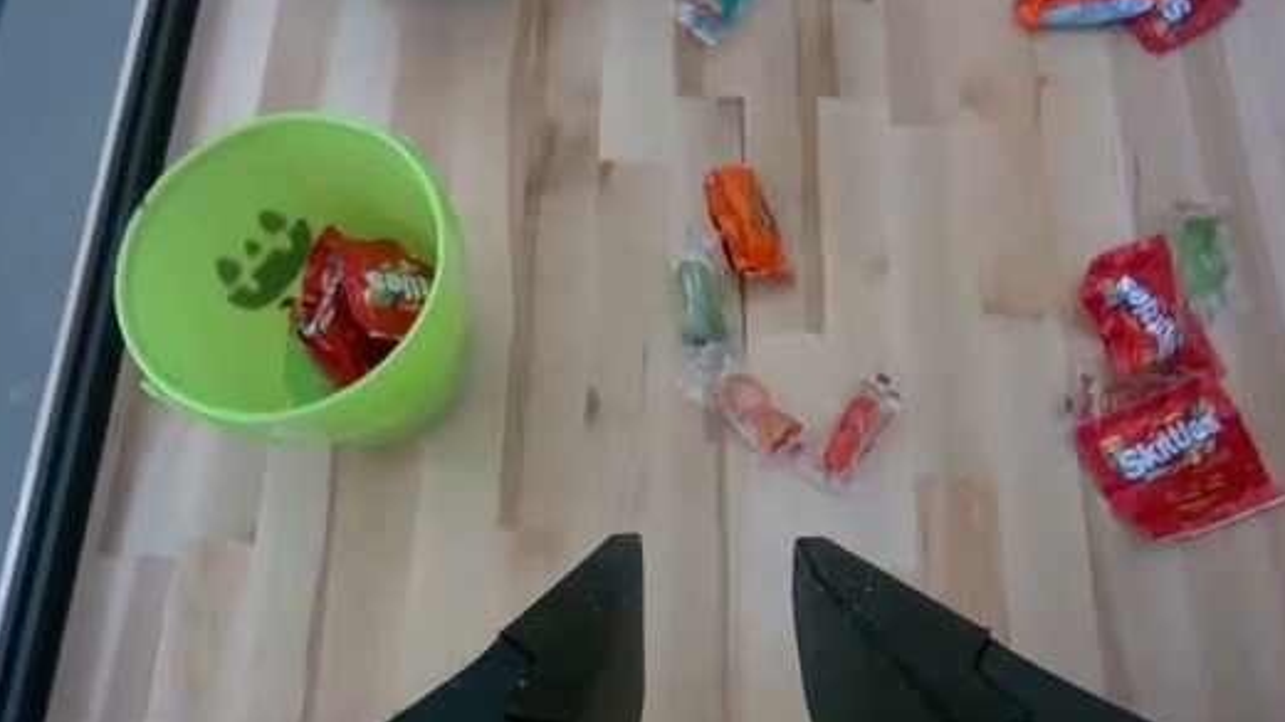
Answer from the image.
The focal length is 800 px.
Which side of the orange packet near column 737, row 203 needs a block so the green cup can't slide sideways into it, left or right, from the camera's view? -> Left
If a sorter got both items wrong, which would it have put in the 'small' bin: the green cup or the red candy packet near column 1150, row 332? -> The green cup
Which side of the orange packet near column 737, row 203 is the green cup not on, right or left? -> Right
Which one is the better candidate to cover up the other by being placed over it, the red candy packet near column 1150, row 332 or the green cup? -> The green cup
Does the red candy packet near column 1150, row 332 lie within pixel columns 0 to width / 2? -> No
